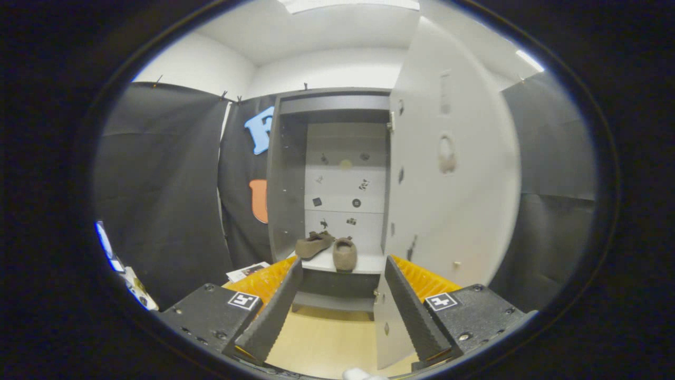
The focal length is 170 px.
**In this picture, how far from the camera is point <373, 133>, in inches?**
27.8in

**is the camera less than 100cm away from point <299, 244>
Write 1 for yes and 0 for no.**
1

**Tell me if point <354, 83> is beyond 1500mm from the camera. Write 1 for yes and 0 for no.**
0

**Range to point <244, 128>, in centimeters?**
93.9cm

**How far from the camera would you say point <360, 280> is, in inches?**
26.9in

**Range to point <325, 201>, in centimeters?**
73.3cm

